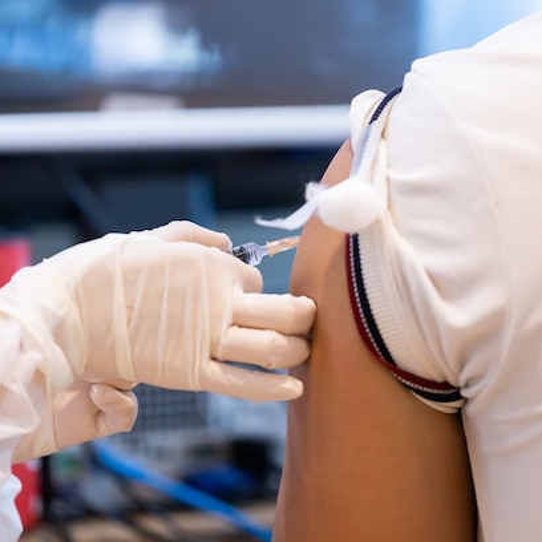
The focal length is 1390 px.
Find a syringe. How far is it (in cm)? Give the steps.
Position in the image: (263, 250)
Opposite edges: (234, 255), (299, 239)
Apparent span = sqrt((299 - 234)^2 + (255 - 239)^2) = 67 px
Actual span ≈ 3.6 cm
Distance = focal length * actual span / apparent span = 1390 * 3.6 / 67 = 74.7 cm
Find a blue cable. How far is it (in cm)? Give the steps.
Position in the image: (180, 490)
Opposite edges: (93, 449), (271, 536)
Apparent span = sqrt((271 - 93)^2 + (536 - 449)^2) = 198 px
Actual span ≈ 17.8 cm
Distance = focal length * actual span / apparent span = 1390 * 17.8 / 198 = 125.0 cm
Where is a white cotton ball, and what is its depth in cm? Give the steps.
Position in the image: (350, 205)
Opposite edges: (318, 210), (383, 202)
Apparent span = sqrt((383 - 318)^2 + (210 - 202)^2) = 65 px
Actual span ≈ 3.0 cm
Distance = focal length * actual span / apparent span = 1390 * 3.0 / 65 = 64.2 cm
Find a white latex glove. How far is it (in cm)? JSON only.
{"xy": [158, 315], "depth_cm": 67.0}
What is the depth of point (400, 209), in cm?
63.8
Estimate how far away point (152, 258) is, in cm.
66.8
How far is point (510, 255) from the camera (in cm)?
60.0
